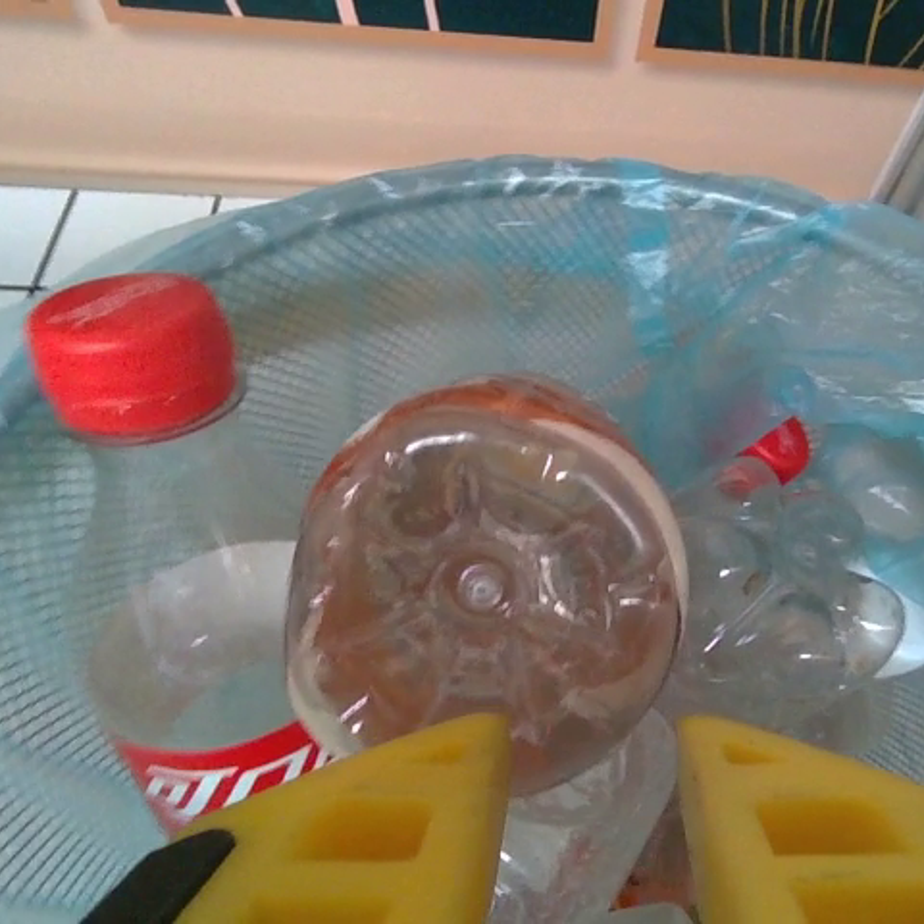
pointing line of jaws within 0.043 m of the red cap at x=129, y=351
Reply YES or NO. NO
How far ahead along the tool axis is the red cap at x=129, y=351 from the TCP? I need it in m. 0.046
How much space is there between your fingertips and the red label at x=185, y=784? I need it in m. 0.100
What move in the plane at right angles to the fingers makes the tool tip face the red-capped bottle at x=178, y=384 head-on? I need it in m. 0.068 left; 0.029 up
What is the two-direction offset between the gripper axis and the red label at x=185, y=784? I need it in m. 0.079 left; 0.049 down
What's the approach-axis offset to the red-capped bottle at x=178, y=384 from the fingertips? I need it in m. 0.050
